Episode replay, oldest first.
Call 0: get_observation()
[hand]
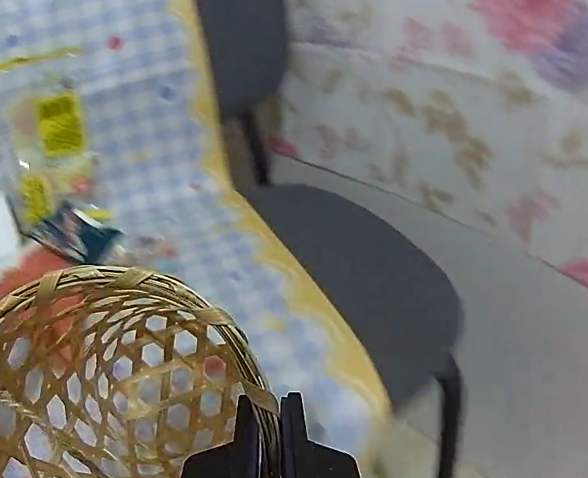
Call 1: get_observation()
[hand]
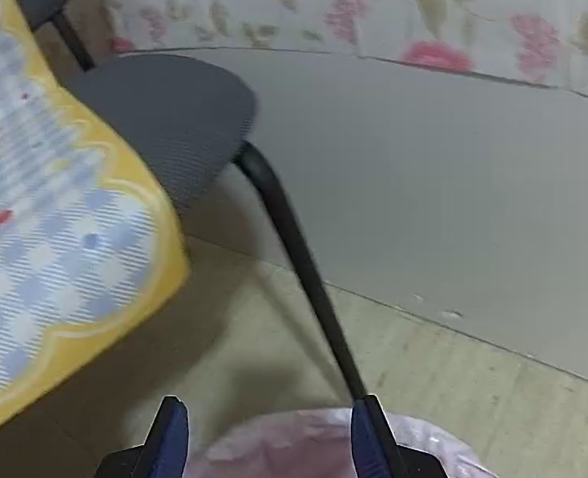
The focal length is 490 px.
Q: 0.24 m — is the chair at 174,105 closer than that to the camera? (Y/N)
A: N
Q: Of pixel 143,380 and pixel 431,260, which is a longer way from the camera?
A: pixel 143,380
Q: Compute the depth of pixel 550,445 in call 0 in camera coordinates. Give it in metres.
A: 0.575 m
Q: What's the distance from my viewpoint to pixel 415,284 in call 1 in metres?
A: 0.696 m
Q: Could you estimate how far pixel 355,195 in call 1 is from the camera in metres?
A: 0.650 m
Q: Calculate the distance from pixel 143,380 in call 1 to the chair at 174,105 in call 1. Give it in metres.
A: 0.548 m
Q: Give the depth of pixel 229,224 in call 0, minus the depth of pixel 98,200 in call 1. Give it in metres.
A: 0.218 m
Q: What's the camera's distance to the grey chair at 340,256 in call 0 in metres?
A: 0.421 m
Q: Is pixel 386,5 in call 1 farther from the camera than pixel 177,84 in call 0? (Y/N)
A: N
